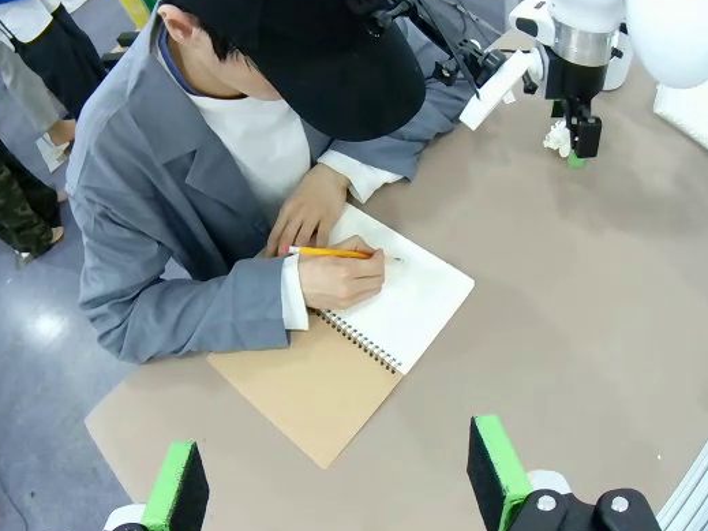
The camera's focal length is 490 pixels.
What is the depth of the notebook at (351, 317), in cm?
60.0
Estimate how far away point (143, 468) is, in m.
0.585
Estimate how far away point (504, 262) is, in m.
0.564
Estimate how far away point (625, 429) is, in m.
0.451
